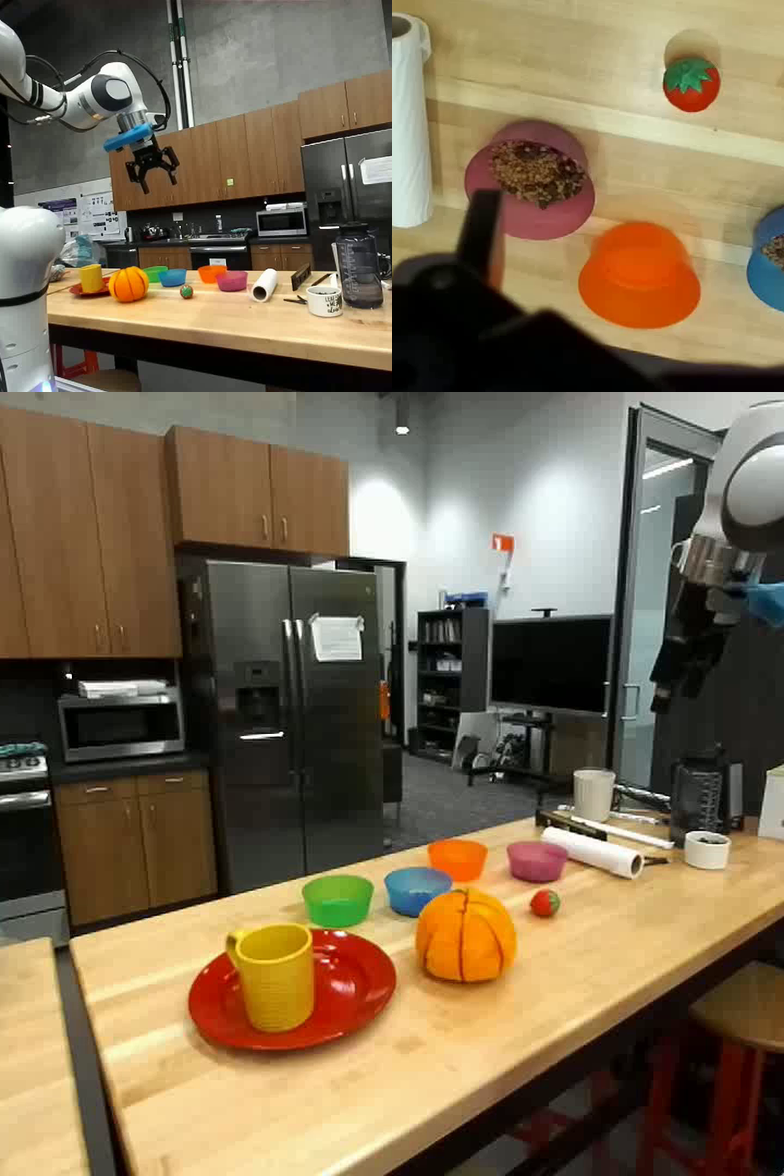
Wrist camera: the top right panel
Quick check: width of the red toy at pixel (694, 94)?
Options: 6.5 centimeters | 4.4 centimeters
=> 4.4 centimeters
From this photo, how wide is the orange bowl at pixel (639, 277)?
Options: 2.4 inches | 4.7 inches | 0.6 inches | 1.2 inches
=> 4.7 inches
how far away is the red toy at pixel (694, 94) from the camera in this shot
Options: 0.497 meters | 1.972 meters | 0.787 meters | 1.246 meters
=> 0.497 meters
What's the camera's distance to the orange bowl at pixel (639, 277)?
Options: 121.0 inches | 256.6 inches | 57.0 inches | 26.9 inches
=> 26.9 inches
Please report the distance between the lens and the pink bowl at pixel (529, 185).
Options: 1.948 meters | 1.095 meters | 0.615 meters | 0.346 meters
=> 0.615 meters
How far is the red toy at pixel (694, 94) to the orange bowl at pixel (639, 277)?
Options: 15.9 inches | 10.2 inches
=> 10.2 inches
